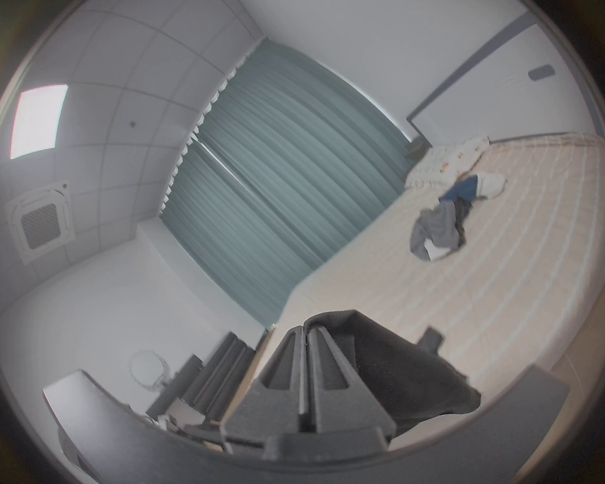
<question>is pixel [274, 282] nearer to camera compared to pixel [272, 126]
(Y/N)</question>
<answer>N</answer>
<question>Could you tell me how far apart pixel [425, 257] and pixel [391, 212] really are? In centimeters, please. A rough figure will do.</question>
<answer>77</answer>
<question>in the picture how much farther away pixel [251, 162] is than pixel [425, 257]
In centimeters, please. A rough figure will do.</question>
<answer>125</answer>
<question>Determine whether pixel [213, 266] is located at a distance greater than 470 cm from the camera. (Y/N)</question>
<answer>N</answer>
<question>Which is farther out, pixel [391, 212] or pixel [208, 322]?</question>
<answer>pixel [208, 322]</answer>
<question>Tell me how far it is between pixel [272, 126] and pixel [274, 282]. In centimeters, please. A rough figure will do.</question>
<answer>200</answer>
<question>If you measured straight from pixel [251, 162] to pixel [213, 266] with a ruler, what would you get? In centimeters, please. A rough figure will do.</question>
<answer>174</answer>
